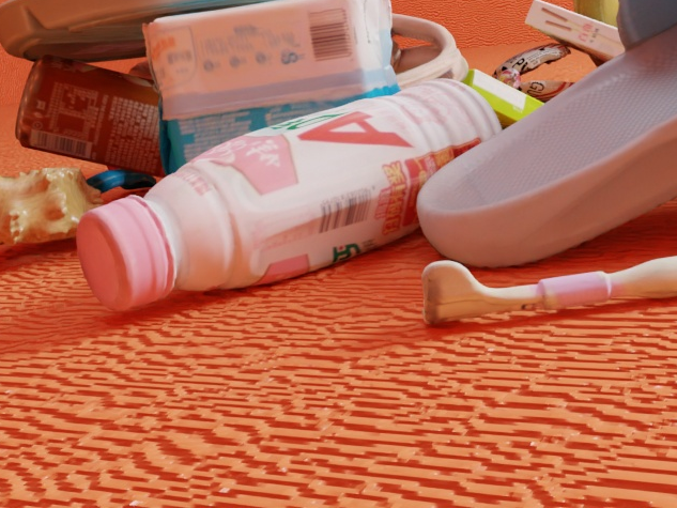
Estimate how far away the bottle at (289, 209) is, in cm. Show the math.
Edges: (80, 268), (500, 128)
Actual size ≈ 19.3 cm
Apparent size = √((500 - 80)² + (268 - 128)²) = 443 px
Focal length ≈ 980 px
Depth = focal length · actual size / apparent size = 980 · 19.3 / 443 = 42.7 cm
